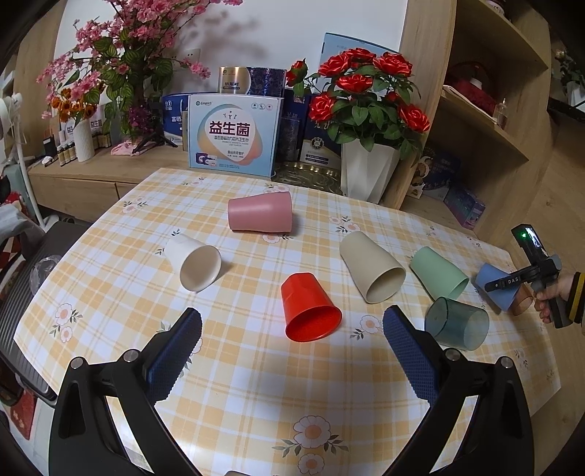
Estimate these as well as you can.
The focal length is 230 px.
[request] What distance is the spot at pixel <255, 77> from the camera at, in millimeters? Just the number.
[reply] 550
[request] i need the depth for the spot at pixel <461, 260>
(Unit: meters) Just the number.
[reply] 0.449
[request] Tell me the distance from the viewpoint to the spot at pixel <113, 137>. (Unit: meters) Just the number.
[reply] 0.777
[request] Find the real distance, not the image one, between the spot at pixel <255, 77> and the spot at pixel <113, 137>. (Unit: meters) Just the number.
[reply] 0.824
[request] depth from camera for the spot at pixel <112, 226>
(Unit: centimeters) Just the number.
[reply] 34.4
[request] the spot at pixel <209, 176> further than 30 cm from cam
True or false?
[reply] true
